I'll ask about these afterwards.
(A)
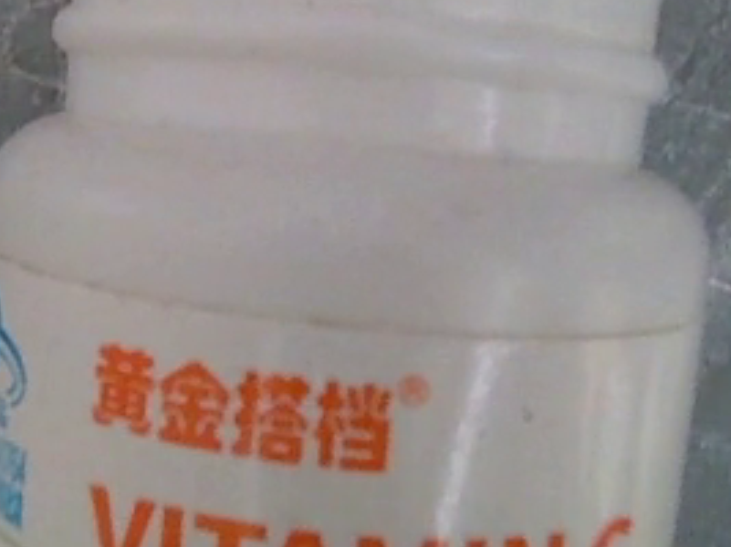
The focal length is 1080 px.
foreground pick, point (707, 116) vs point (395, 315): Point (395, 315)
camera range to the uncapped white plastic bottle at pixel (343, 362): 5.2 cm
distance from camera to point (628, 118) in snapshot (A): 6.1 cm
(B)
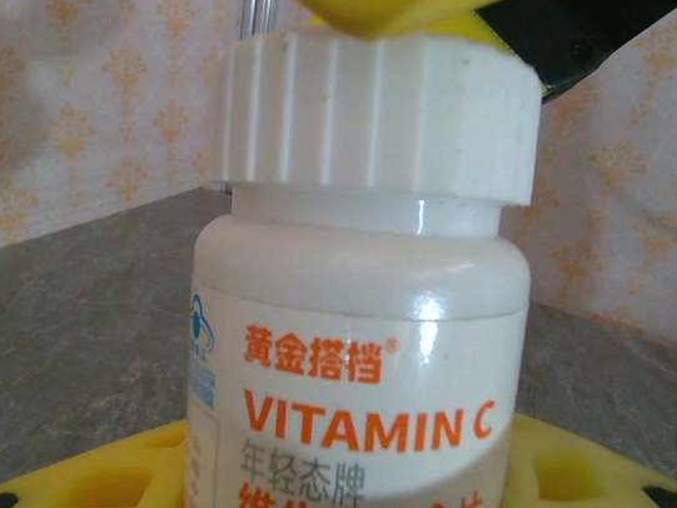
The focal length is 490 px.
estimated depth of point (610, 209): 56.4 cm
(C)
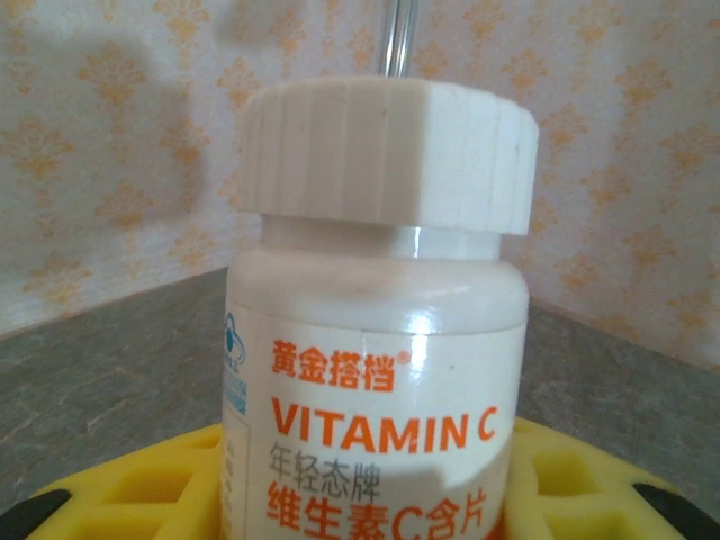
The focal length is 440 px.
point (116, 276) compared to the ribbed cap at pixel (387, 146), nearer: The ribbed cap at pixel (387, 146)
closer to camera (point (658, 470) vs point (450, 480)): Point (450, 480)
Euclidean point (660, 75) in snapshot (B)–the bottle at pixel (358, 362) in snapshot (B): 59.2 cm
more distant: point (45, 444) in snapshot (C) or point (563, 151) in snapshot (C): Point (563, 151) in snapshot (C)
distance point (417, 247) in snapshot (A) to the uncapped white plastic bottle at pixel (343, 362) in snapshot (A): 0.7 cm
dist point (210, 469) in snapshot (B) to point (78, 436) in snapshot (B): 27.5 cm
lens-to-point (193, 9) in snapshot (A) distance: 5.5 cm
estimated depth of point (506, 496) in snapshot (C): 5.8 cm
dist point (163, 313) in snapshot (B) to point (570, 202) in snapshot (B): 46.6 cm
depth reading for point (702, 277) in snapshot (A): 6.5 cm
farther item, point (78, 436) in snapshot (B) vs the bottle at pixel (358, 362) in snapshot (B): Point (78, 436) in snapshot (B)
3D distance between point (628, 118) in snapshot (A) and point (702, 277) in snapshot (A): 1.1 cm
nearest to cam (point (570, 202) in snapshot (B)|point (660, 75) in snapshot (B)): Point (660, 75) in snapshot (B)
